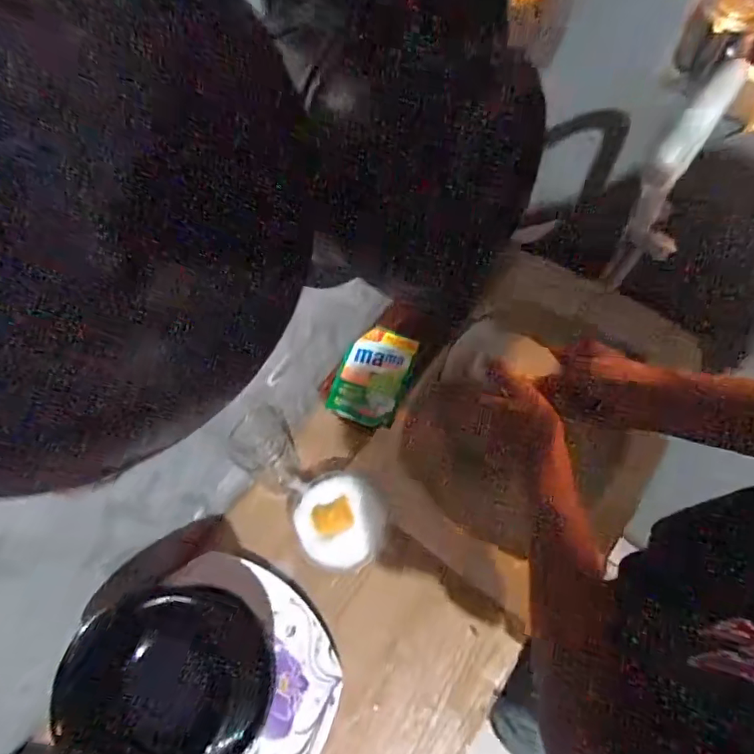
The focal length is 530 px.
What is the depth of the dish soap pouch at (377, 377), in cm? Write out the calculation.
Endpoints: (390, 329), (352, 422)
Physical span ~ 14.2 cm
Apparent span = sqrt((390 - 352)**2 + (422 - 329)**2) = 100 px
Distance = focal length * physical span / apparent span = 530 * 14.2 / 100 = 75.3 cm
